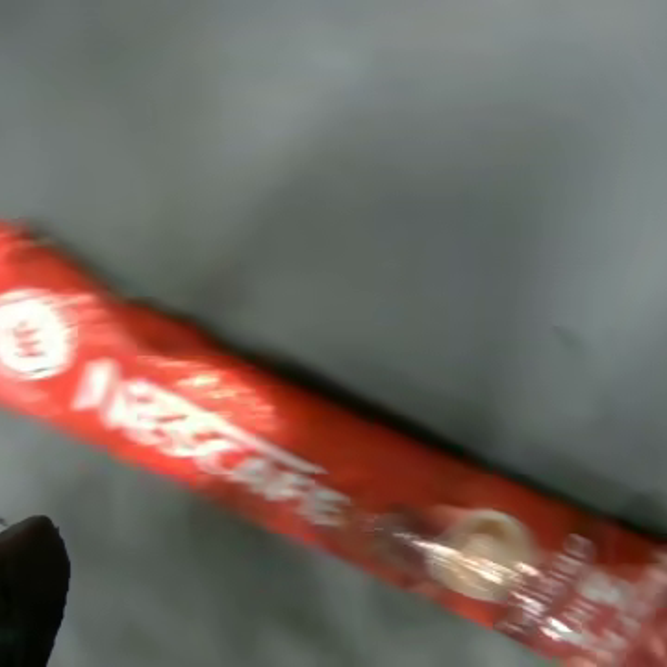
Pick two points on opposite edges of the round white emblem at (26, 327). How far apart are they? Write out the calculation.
Physical size ≈ 1.6 cm
Edges: (26, 289), (26, 380)
Size in pixels = 380 - 289 = 91 px
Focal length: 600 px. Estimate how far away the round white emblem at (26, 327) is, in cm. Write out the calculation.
Depth = focal length · physical size / size in pixels = 600 · 1.6 / 91 = 10.5 cm
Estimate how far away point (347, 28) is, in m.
0.091
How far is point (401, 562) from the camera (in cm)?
10.4
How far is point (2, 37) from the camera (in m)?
0.094
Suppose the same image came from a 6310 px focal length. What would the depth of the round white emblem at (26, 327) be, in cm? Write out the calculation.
Depth = focal length · physical size / size in pixels = 6310 · 1.6 / 91 = 110.9 cm
